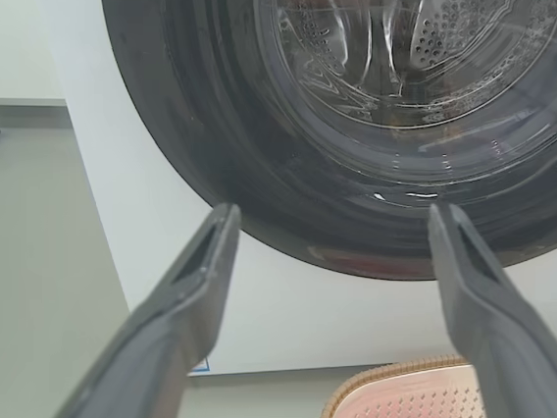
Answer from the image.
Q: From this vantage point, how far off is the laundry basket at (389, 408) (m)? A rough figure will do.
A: 0.50 meters.
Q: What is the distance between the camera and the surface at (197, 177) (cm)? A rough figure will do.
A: 42 centimeters.
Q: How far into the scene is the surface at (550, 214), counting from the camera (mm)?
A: 427 millimeters.
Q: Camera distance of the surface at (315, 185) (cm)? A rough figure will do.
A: 43 centimeters.
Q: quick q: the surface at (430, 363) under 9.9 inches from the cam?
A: No.
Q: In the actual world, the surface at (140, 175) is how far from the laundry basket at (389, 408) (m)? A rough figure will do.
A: 0.35 meters.
